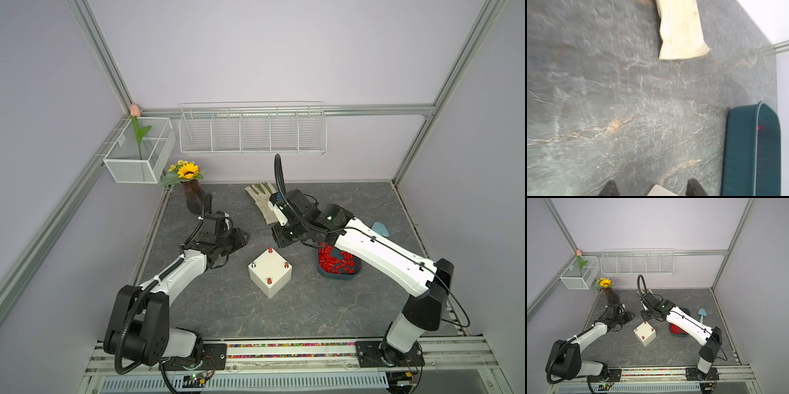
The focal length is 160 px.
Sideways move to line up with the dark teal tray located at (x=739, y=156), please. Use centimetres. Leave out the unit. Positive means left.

-17.8

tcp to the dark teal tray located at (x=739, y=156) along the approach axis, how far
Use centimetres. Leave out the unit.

17.2

